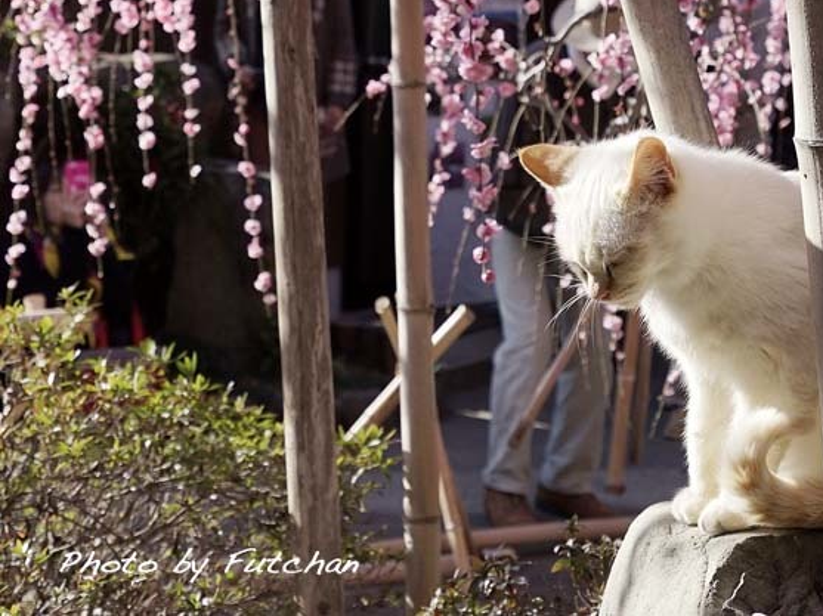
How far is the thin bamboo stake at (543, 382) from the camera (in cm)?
485.9
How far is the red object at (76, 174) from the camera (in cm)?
603.9
